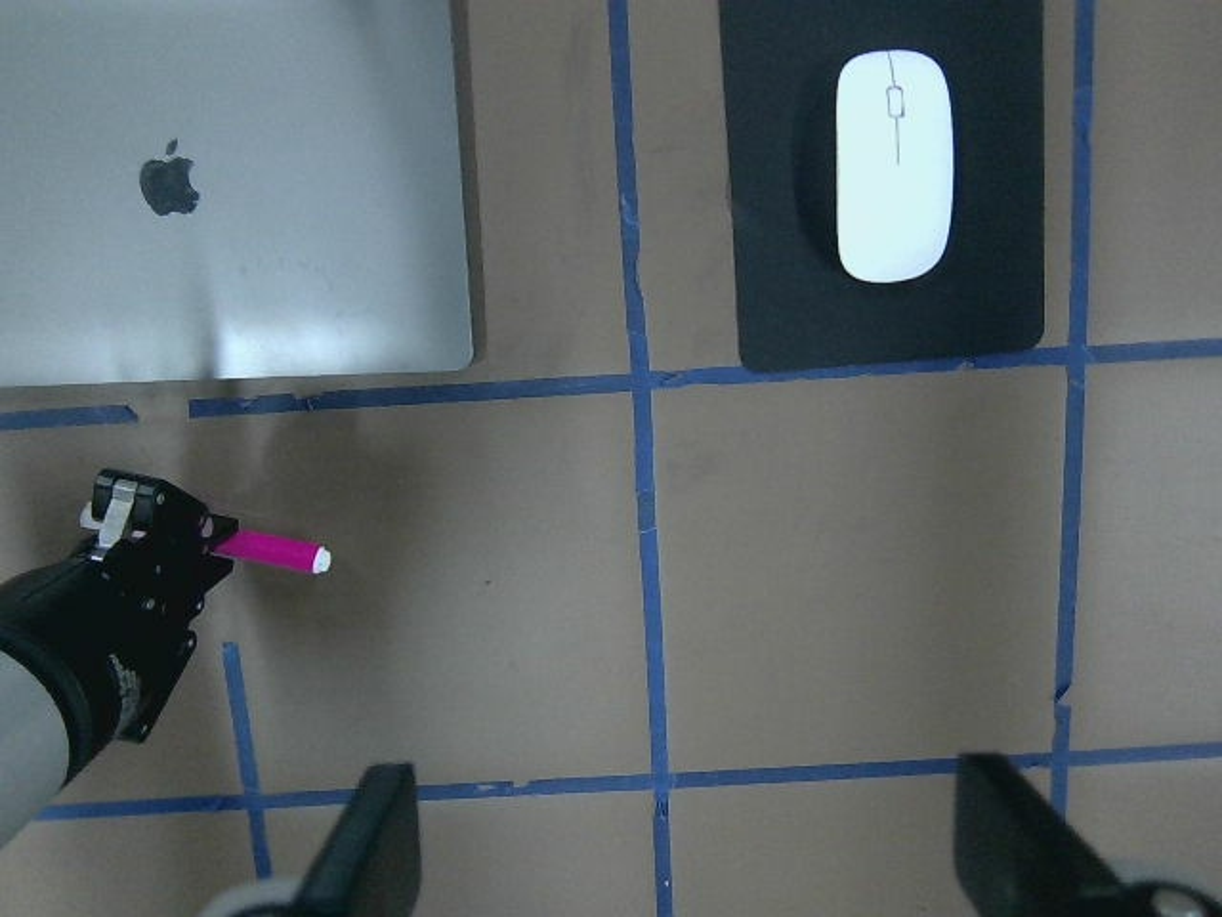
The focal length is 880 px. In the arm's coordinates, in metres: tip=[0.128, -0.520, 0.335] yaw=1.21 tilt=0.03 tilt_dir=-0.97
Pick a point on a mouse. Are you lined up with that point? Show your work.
Mouse: at (892, 96)
Going straight down, the gripper lands at: (650, 488)
Offset right in the picture ≈ 0.122 m
Offset up in the picture ≈ 0.202 m
Picture right, in the arm's axes = (cos(yaw), sin(yaw)) = (cos(1.21), sin(1.21)) = (0.353, 0.936)
Picture up, in the arm's axes = (-sin(yaw), cos(yaw)) = (-0.936, 0.353)
Move = offset right × picture right + offset up × picture up = 0.122 × (0.353, 0.936) + 0.202 × (-0.936, 0.353) = (-0.146, 0.185) m
New position = tip + move = (0.128, -0.520) + (-0.146, 0.185) = (-0.018, -0.335) m
Length of the move = √((-0.146)² + 0.185²) = 0.236 m
Lined up (within 0.02 m)? 0.236 ≥ 0.02, so no
